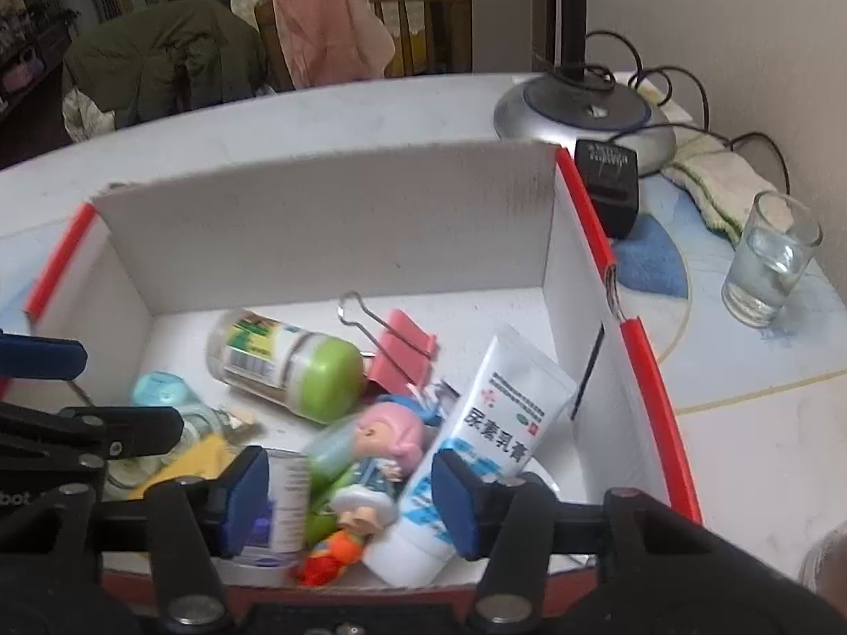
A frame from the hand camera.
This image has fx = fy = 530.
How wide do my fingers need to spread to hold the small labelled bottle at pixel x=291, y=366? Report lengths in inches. Approx. 1.6 in.
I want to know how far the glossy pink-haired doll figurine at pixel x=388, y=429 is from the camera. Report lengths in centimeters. Approx. 22.4 cm.
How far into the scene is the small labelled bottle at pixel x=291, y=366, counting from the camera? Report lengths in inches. Approx. 10.2 in.
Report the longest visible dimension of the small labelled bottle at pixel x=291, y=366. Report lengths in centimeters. Approx. 8.8 cm.
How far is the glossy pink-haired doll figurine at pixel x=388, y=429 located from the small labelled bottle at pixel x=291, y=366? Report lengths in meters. Approx. 0.064 m.
